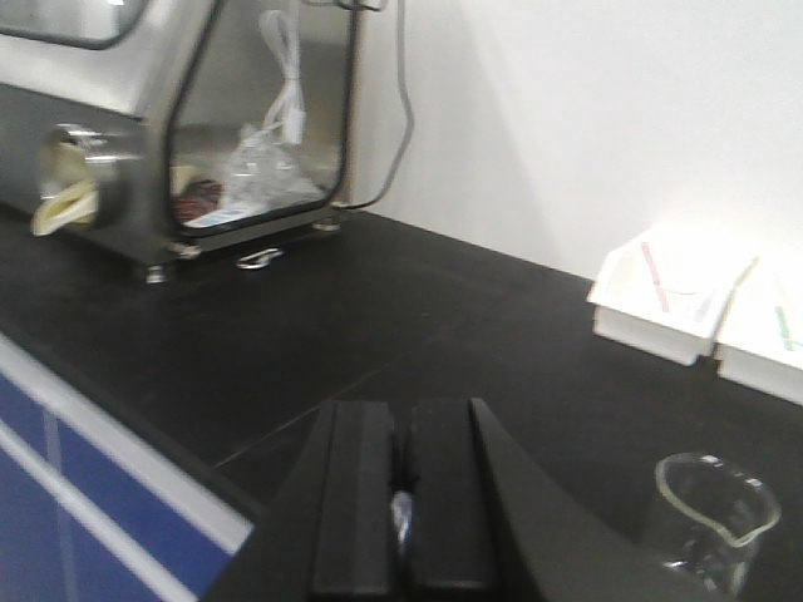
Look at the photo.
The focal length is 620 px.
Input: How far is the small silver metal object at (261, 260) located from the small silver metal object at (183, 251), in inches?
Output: 5.4 inches.
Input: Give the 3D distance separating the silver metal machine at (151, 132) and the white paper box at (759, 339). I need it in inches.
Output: 30.6 inches.
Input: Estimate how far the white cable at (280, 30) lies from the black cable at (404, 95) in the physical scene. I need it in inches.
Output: 10.9 inches.
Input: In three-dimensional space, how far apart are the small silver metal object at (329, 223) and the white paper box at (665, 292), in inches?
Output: 23.4 inches.
